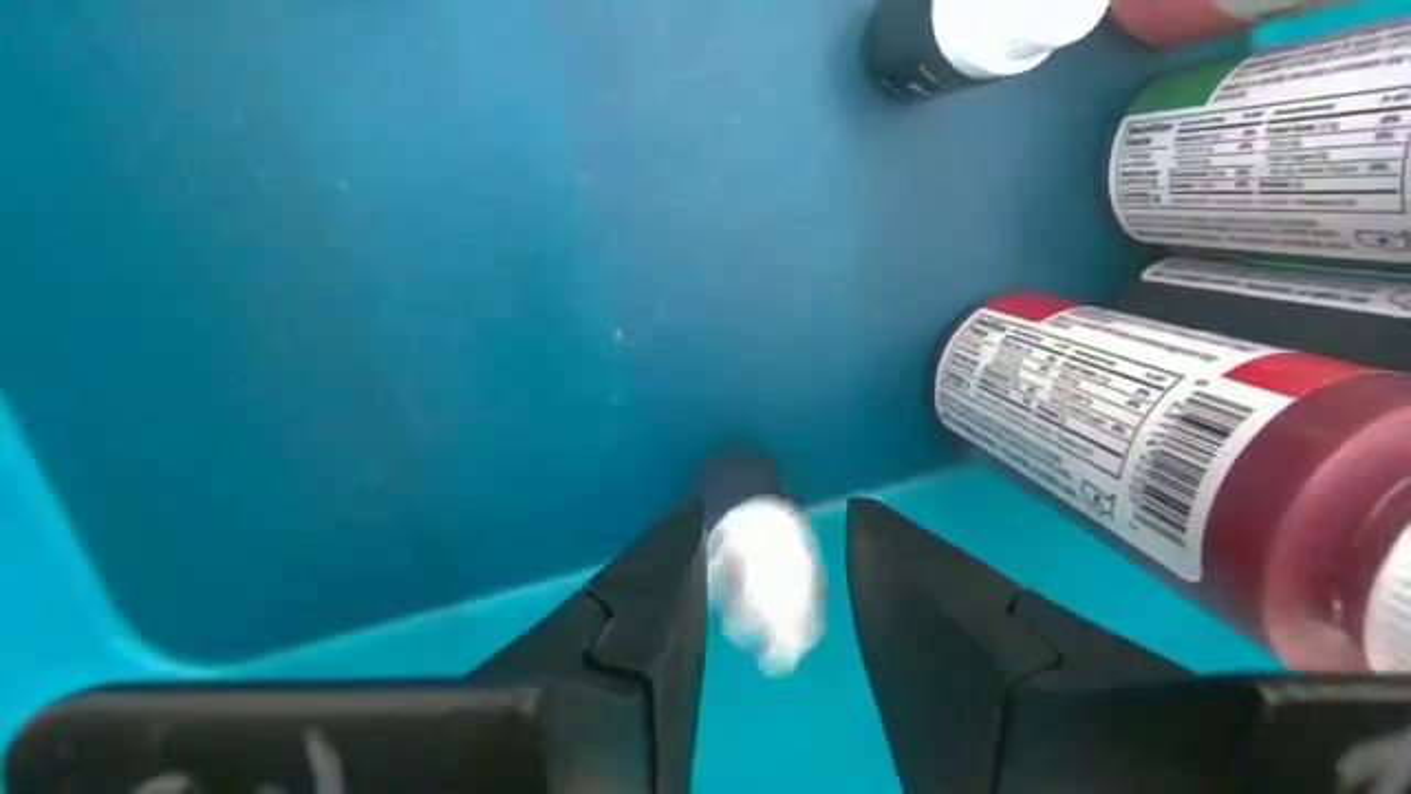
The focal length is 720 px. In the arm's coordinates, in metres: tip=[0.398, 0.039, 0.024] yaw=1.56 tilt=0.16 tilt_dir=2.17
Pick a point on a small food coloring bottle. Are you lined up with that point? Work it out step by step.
Small food coloring bottle: pixel (768, 583)
Where the gripper would land: (777, 522)
Gap right in the image ≈ -0.003 m
Gap up in the image ≈ -0.006 m
Image right, in the arm's axes = (cos(yaw), sin(yaw)) = (cos(1.56), sin(1.56)) = (0.011, 1.000)
Image up, in the arm's axes = (-sin(yaw), cos(yaw)) = (-1.000, 0.011)
Move = gap right × image right + gap up × image up = -0.003 × (0.011, 1.000) + (-0.006) × (-1.000, 0.011) = (0.006, -0.003) m
Goal = tip + move = (0.398, 0.039) + (0.006, -0.003) = (0.404, 0.036) m
Length of the move = √(0.006² + (-0.003)²) = 0.007 m
Lined up (within 0.02 m)? 0.007 < 0.02, so yes
